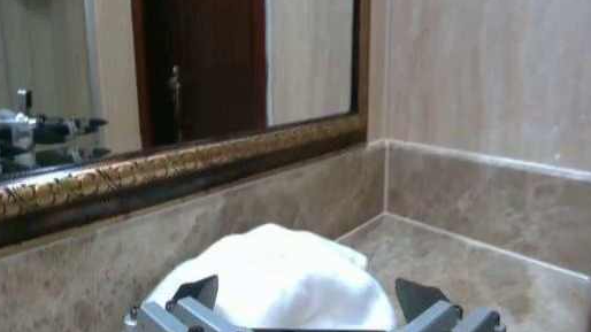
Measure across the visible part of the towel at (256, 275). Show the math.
Physical size ≈ 23.5 cm
Edges: (168, 274), (373, 278)
Size in pixels = √((373 − 168)² + (278 − 274)²) = 205 px
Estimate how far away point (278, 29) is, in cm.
99.6
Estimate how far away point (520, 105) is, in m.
0.64
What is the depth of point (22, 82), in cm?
214.6
